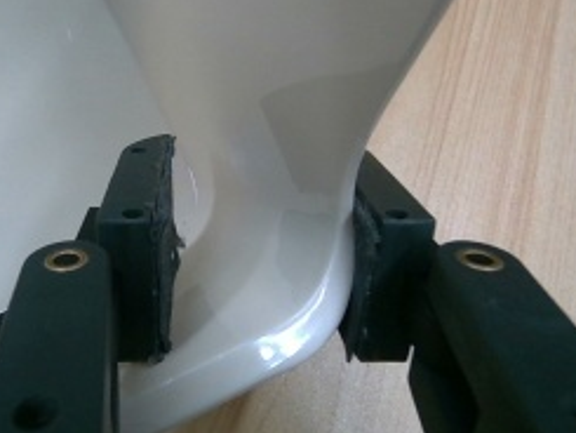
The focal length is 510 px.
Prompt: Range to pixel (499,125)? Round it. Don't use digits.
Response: seventeen centimetres

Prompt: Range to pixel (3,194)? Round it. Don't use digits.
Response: thirteen centimetres

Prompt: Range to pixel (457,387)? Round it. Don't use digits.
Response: eight centimetres

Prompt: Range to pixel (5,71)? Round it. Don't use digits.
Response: fifteen centimetres

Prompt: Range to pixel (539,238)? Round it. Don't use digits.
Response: sixteen centimetres

